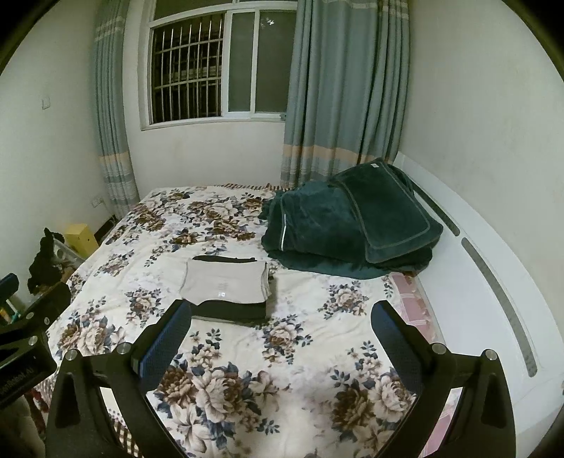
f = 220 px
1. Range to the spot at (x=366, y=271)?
36.6 in
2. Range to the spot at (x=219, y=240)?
42.2 in
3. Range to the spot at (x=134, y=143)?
62.5 in
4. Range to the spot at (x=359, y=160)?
60.2 in
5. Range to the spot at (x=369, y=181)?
42.3 in
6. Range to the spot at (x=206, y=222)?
47.0 in
